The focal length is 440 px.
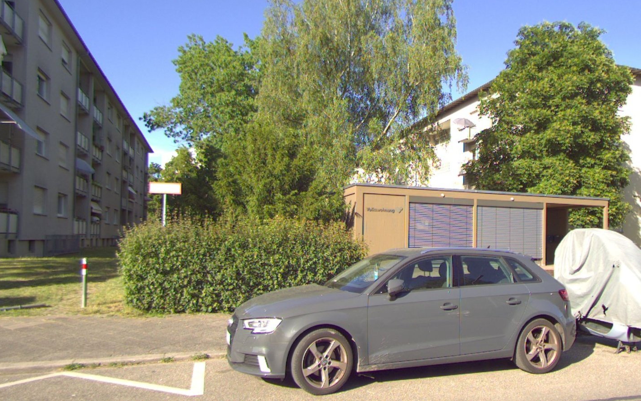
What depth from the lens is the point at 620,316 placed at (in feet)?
18.9

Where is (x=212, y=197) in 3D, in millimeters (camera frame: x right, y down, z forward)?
(-3771, -94, 16040)

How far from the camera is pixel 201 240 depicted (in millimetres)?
8543

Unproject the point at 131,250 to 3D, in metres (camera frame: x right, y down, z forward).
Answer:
(-3.43, 0.89, 8.37)

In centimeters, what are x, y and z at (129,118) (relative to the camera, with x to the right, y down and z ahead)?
(-1831, -752, 4499)

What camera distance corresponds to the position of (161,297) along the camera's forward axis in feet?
27.6

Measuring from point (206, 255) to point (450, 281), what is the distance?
17.2 feet

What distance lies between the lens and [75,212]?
3087cm

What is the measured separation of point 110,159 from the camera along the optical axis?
127 feet

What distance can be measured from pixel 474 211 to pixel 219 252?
10.7 meters

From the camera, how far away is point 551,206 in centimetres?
2033

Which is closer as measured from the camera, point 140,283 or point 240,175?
point 140,283

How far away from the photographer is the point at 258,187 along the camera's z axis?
13.9 meters

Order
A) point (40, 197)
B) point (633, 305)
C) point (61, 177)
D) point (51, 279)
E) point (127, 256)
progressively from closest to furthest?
point (633, 305)
point (127, 256)
point (51, 279)
point (40, 197)
point (61, 177)

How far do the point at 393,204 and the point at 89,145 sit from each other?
982 inches

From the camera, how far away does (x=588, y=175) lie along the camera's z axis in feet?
73.8

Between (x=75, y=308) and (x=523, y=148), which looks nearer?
(x=75, y=308)

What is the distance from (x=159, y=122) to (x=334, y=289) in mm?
37412

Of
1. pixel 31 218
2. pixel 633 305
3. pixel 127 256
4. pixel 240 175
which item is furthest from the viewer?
pixel 31 218

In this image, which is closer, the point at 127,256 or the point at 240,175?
the point at 127,256

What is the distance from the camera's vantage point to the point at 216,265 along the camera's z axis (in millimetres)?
8600

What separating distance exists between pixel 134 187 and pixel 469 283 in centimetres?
5255

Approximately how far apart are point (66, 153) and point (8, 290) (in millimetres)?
19044
